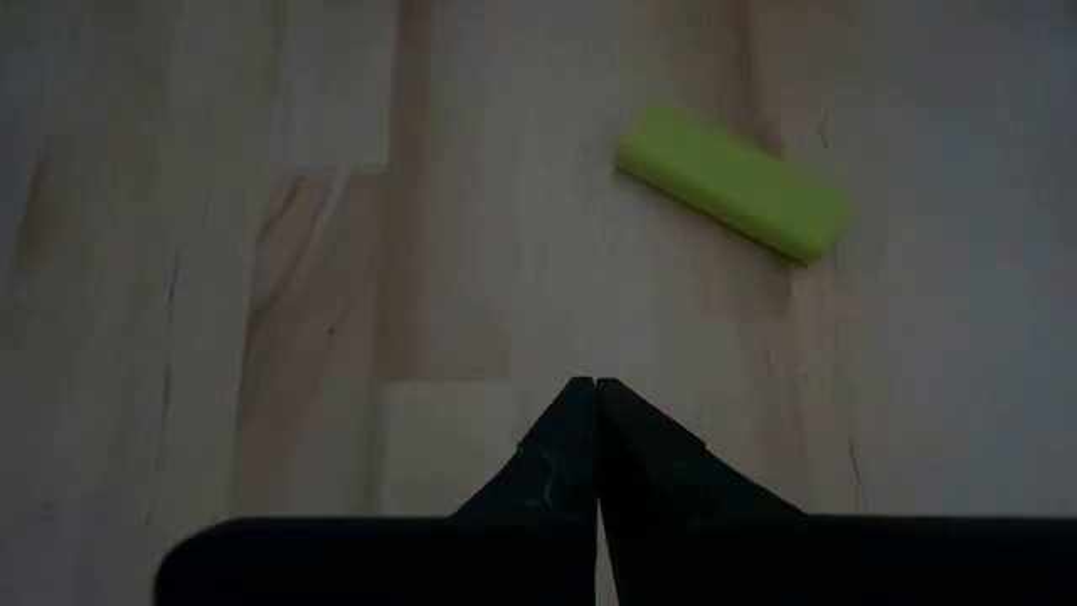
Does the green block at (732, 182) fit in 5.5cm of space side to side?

Yes.

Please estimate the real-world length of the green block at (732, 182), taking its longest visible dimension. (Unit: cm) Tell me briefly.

Measured along its longest side, the green block at (732, 182) is about 7.5cm.

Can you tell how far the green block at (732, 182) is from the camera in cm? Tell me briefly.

Measured from the camera, the green block at (732, 182) is 17.6cm away.

